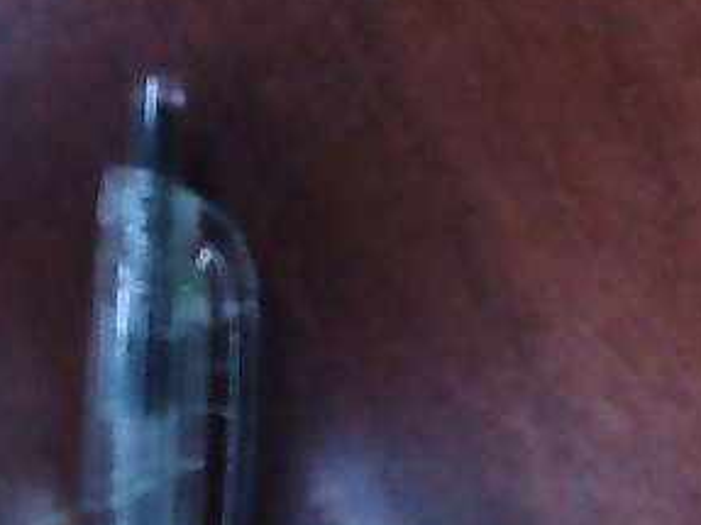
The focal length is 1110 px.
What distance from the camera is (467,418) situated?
104 millimetres

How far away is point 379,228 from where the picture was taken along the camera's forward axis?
0.10m

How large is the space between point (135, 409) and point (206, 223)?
2.0 cm

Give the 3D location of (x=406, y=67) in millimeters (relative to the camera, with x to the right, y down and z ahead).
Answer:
(5, -18, 107)

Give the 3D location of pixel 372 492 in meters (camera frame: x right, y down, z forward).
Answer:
(0.002, 0.021, 0.102)

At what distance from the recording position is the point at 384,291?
104 mm

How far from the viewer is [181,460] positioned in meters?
0.09

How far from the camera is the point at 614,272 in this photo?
106 millimetres

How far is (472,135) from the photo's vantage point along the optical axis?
107 mm

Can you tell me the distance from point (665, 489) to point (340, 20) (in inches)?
2.08

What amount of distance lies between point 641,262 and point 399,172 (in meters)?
0.02

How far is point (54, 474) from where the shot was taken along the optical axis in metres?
0.10

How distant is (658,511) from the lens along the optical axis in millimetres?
104

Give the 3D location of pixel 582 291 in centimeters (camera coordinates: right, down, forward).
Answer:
(2.1, 0.3, 10.6)

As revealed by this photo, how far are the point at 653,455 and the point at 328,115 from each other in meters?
0.04

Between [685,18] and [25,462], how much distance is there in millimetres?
74

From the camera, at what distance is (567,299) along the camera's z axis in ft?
0.35
